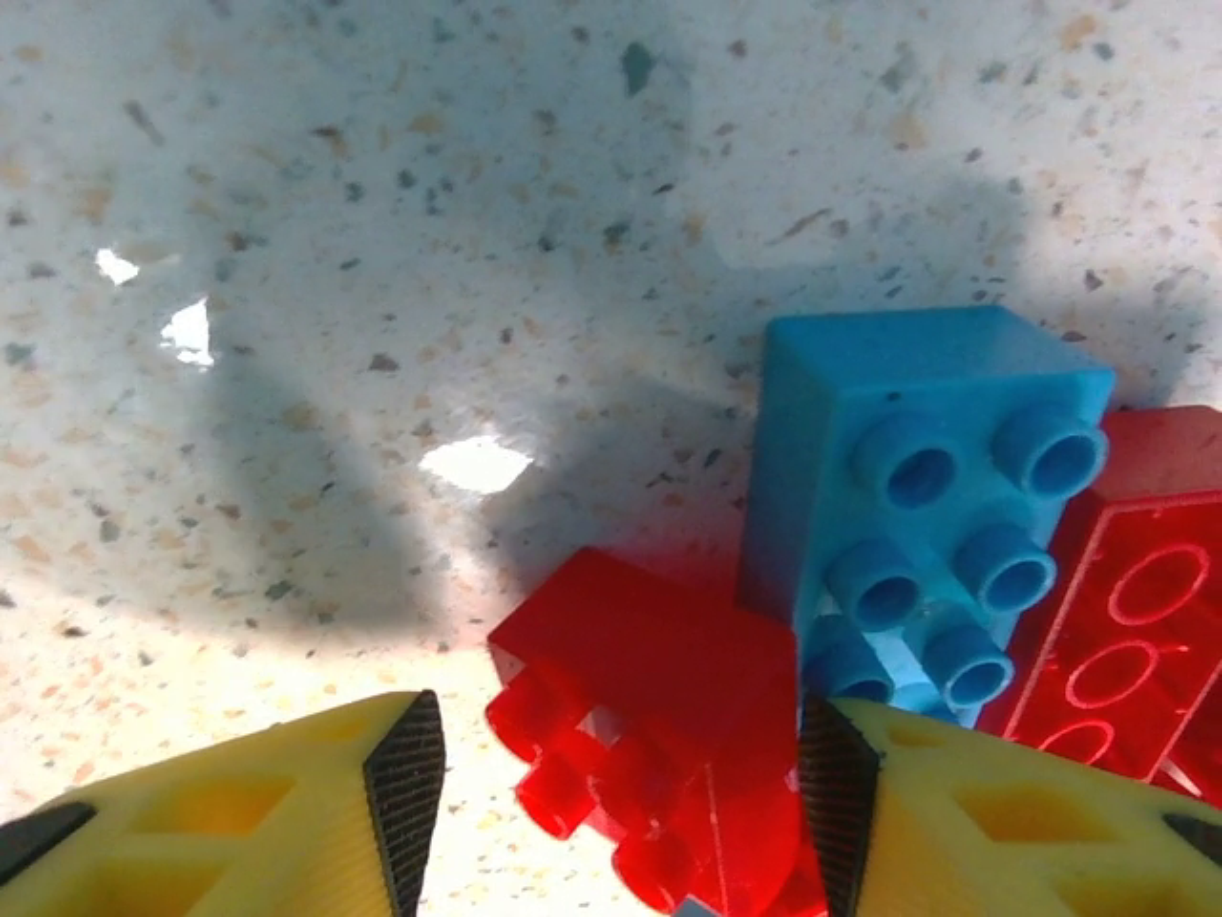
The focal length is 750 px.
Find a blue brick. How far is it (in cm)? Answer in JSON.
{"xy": [917, 497], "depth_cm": 7.7}
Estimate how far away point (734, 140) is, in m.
0.076
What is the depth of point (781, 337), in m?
0.084
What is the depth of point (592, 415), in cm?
8.9
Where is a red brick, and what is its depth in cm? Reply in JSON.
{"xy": [669, 726], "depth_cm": 7.8}
